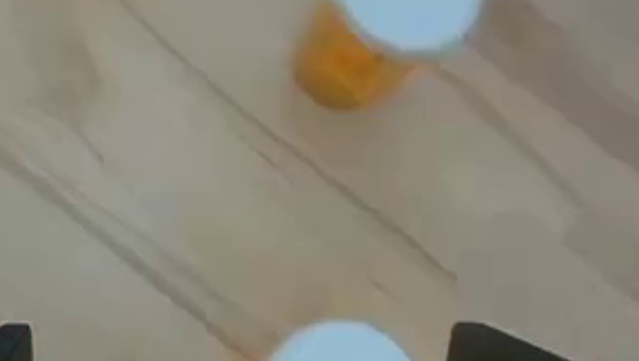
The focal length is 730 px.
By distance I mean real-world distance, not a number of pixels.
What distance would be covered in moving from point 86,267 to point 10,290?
0.028m

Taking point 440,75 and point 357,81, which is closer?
point 357,81

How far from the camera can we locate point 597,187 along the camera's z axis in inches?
12.08

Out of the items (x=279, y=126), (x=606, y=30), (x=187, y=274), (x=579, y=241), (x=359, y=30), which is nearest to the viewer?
(x=359, y=30)

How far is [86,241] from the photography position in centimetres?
24.6

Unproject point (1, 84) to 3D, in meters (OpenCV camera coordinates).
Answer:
(-0.116, -0.036, 0.251)

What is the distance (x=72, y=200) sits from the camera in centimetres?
24.8

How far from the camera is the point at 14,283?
0.774 ft

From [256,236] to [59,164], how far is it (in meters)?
0.076

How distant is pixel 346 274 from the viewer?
27.0 centimetres

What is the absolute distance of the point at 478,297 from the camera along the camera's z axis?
0.927 feet

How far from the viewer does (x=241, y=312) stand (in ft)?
0.840

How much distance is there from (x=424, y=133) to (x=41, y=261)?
15.2 cm

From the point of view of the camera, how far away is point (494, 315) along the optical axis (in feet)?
0.927

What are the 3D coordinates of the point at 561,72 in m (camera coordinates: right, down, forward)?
(0.093, -0.042, 0.315)

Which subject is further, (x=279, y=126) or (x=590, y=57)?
(x=590, y=57)

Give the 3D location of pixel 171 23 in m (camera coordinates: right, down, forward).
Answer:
(-0.057, -0.060, 0.274)

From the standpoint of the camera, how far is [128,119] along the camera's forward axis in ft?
0.857

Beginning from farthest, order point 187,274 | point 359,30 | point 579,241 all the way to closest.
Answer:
point 579,241
point 187,274
point 359,30

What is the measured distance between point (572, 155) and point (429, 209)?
0.209ft

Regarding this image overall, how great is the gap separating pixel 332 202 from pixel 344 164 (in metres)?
0.015

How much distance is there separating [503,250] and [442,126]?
0.170 ft

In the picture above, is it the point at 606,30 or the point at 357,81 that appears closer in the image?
the point at 357,81
